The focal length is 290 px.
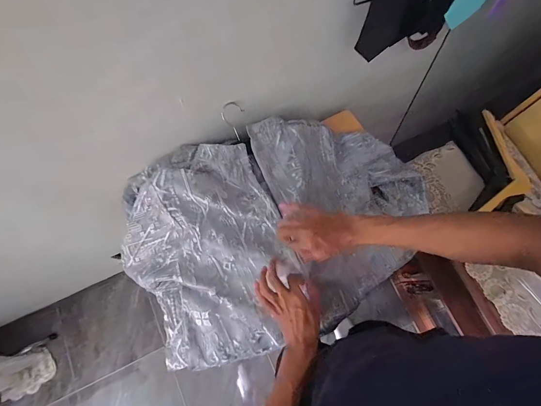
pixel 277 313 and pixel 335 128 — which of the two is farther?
pixel 335 128

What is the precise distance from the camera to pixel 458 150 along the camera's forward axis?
2.743ft

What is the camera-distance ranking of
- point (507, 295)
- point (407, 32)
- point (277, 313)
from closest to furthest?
point (277, 313), point (407, 32), point (507, 295)

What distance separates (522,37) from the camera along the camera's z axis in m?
0.82

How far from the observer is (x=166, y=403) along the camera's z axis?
1.29 m

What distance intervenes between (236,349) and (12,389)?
4.234 ft

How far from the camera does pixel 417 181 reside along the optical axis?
2.323 feet

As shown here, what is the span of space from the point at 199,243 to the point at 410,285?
3.023 ft

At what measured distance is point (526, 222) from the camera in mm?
335

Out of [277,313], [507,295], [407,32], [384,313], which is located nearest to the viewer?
[277,313]

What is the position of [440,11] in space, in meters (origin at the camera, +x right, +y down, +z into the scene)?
(0.341, -0.382, 0.557)

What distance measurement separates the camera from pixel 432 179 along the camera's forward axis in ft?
2.72

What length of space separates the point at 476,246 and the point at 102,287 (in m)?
1.48

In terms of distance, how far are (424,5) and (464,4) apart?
0.273 ft

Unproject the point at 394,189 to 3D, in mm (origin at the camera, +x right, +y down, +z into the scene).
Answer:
(317, -35, 725)

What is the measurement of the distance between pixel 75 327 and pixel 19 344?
20.9cm

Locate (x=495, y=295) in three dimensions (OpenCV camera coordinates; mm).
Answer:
(586, 240, 731)

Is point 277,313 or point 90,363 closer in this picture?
point 277,313

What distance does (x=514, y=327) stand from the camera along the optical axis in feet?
2.31

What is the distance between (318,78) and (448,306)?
0.79 metres

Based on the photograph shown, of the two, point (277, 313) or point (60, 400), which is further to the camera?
point (60, 400)

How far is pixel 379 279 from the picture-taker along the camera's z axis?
0.64 m

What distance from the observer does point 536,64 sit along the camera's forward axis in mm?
847
